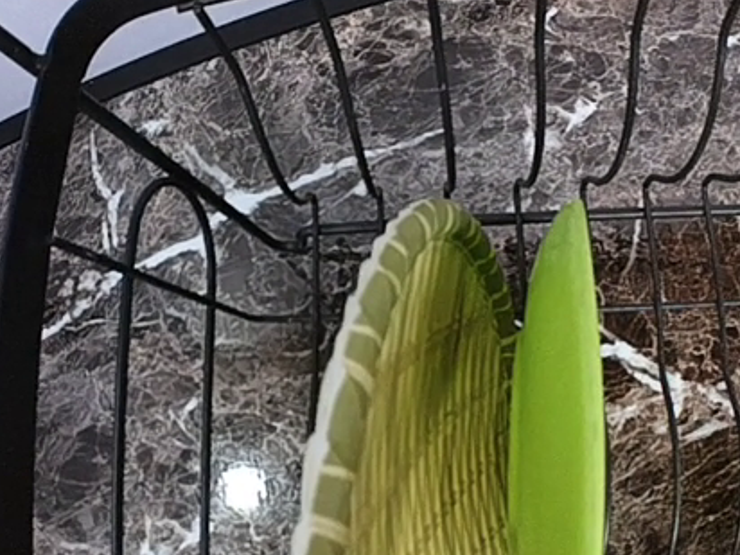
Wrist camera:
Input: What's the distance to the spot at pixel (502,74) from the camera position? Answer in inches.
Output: Maybe 10.7 inches.
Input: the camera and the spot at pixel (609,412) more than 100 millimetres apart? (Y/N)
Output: Y
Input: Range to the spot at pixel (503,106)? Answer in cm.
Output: The camera is 26.7 centimetres from the spot at pixel (503,106).
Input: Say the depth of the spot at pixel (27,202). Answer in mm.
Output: The depth is 115 millimetres.
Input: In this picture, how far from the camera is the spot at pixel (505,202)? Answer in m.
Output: About 0.257 metres.
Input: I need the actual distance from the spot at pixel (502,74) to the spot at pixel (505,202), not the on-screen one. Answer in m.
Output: I get 0.063 metres.
